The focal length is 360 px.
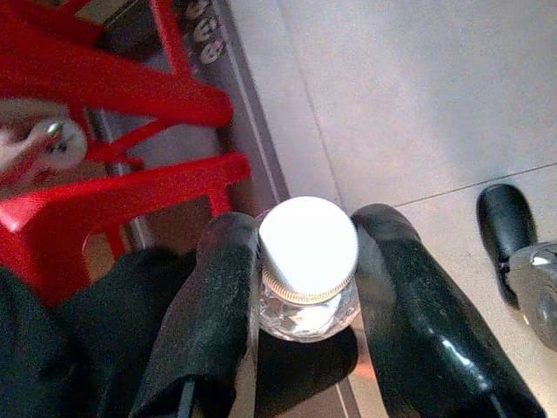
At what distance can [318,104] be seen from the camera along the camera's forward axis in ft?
2.286

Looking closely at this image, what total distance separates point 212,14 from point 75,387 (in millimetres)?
769

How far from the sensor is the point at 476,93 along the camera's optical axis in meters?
0.572

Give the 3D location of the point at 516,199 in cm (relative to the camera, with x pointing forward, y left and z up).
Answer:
(55.2, -37.4, 1.0)

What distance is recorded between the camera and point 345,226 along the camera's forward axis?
89 millimetres

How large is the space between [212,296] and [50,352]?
21.7 centimetres

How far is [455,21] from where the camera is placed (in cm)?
57.2

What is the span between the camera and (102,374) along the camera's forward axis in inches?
8.60

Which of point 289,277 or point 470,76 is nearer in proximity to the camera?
point 289,277

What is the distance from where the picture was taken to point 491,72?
55.9 centimetres

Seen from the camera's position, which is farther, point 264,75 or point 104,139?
point 104,139

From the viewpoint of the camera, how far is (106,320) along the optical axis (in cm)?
24.4

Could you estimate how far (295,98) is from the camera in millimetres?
717

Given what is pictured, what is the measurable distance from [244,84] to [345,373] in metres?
0.581

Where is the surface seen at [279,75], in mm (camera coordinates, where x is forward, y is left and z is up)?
(727, -2, 269)

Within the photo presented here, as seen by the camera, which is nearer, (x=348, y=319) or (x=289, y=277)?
(x=289, y=277)

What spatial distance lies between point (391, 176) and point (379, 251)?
0.605 m
